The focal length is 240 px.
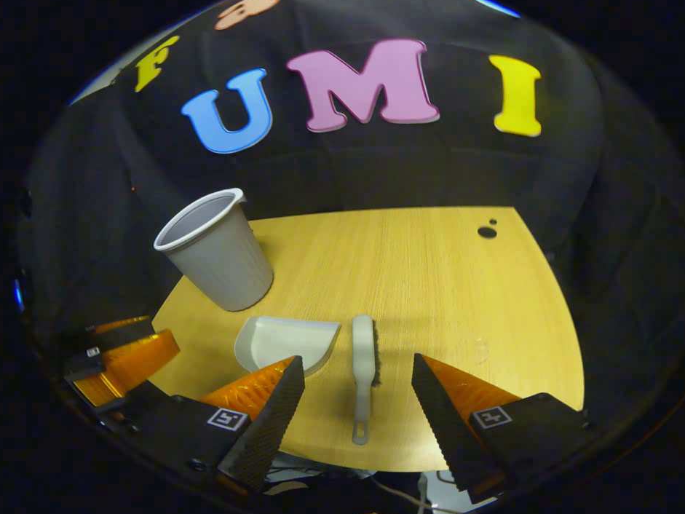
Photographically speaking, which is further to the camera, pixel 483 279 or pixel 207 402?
pixel 483 279

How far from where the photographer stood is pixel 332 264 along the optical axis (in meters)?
0.487

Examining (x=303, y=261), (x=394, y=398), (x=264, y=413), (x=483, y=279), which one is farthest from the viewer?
(x=303, y=261)

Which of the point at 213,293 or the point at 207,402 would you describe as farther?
the point at 213,293

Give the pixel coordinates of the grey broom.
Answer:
[363,366]

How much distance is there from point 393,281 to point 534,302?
0.279m

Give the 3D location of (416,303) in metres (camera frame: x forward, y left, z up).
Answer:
(0.373, -0.124, -0.089)

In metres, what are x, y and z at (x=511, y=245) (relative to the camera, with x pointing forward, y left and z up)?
(0.423, -0.378, 0.032)

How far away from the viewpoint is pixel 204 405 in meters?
0.064

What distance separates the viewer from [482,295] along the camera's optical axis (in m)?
0.352

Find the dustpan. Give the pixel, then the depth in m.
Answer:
[283,341], 0.355 m

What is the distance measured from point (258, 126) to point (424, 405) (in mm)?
602

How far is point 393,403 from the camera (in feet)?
0.818

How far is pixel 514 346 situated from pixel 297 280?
425 millimetres

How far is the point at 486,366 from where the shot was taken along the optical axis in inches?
9.98

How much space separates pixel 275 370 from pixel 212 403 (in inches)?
1.77

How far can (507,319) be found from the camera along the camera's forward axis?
301mm

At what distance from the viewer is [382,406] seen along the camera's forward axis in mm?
249

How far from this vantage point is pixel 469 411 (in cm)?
6.6
